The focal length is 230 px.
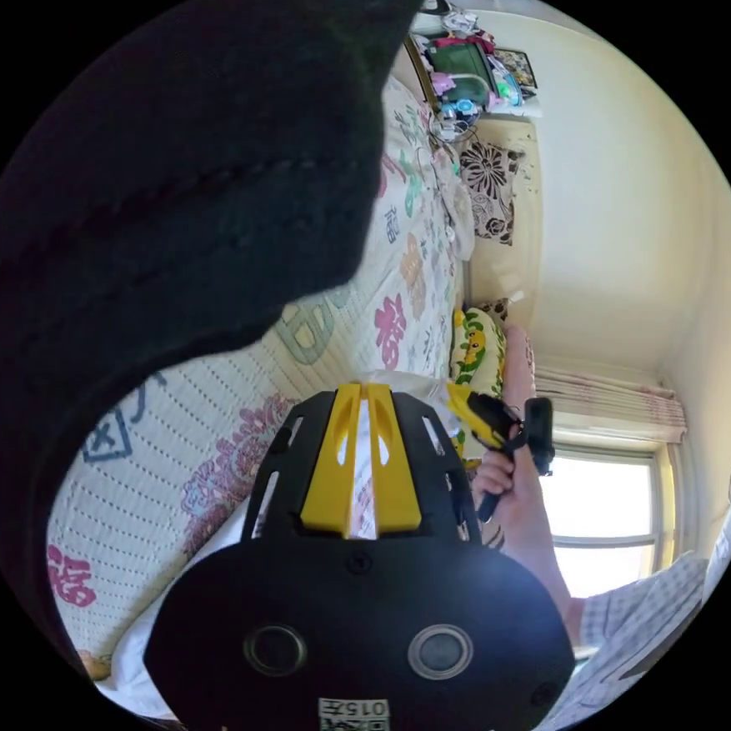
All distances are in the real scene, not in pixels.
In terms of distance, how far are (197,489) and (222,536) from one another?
44mm

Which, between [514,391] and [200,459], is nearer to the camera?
[200,459]

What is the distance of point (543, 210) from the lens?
1093 mm

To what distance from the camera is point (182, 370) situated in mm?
104

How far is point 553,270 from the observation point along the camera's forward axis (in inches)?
52.03

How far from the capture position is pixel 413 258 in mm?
469

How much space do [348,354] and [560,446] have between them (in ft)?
6.682

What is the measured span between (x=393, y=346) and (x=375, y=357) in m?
0.070

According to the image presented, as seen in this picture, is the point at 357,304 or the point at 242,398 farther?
the point at 357,304

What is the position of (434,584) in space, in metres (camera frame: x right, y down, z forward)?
(0.016, 0.049, 0.037)

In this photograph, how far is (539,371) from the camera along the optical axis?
1632 millimetres

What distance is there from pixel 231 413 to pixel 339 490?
10.3cm

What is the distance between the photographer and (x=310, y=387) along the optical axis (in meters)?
0.206

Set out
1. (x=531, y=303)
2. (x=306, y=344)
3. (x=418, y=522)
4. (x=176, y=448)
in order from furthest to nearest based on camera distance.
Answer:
(x=531, y=303) > (x=306, y=344) > (x=176, y=448) > (x=418, y=522)

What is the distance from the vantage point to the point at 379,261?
315mm

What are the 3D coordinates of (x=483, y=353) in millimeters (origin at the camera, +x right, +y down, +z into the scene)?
(617, -67, 1133)

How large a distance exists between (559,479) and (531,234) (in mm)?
1795

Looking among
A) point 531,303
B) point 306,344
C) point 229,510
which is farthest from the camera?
point 531,303

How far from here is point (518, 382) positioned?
3.702ft

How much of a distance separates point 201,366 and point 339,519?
0.367ft

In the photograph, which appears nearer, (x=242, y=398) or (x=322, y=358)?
(x=242, y=398)

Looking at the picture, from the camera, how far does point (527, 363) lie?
120.9 centimetres

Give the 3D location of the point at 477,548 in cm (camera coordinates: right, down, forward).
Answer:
(2.9, 4.6, 4.4)
